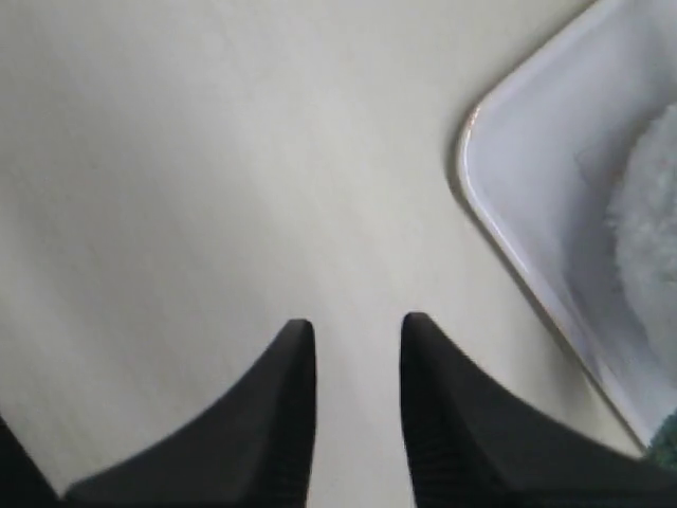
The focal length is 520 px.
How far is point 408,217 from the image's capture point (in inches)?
8.59

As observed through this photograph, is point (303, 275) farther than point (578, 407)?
No

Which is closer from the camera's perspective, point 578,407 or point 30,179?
point 30,179

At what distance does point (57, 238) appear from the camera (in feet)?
0.619

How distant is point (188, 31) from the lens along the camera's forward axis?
190 millimetres

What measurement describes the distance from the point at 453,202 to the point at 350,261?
2.00 inches

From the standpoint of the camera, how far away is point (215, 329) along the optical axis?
20.6cm

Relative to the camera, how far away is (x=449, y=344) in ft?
0.327

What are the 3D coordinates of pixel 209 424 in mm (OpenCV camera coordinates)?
(-18, 27, 73)

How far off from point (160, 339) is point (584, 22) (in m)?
0.218

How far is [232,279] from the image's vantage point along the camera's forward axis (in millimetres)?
205

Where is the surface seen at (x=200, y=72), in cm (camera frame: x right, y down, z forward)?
(-5.0, -5.9, 19.2)

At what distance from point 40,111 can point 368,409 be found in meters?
0.172

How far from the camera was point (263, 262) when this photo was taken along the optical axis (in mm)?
207

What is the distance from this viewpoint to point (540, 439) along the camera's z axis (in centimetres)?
6.6

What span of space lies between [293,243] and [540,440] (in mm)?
151

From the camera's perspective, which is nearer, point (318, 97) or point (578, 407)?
point (318, 97)

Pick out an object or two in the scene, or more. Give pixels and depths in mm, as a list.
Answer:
- white tray (497, 159): 223 mm
